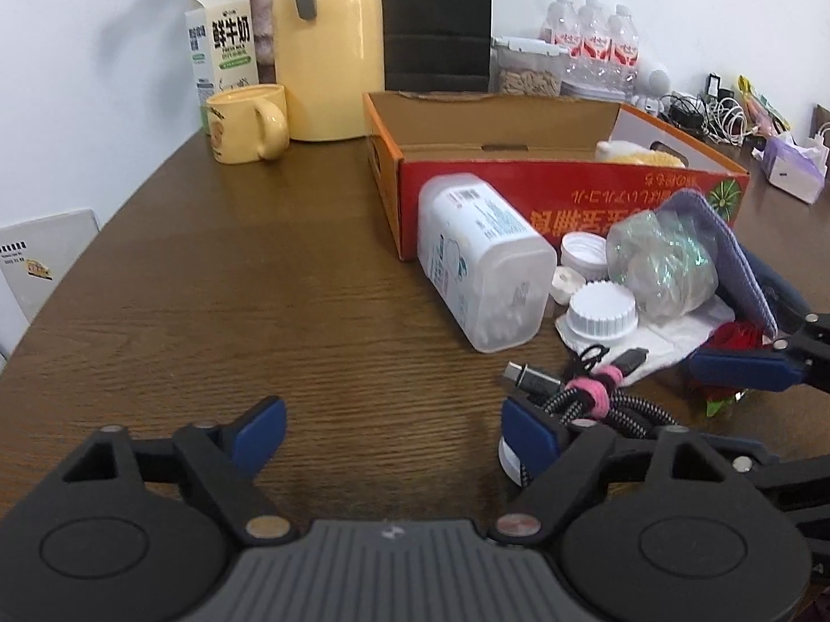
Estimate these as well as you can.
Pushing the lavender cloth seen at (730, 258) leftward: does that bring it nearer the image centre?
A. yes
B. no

A.

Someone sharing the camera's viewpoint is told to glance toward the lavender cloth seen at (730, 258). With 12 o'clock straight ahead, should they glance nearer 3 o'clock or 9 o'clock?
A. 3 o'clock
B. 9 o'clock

A.

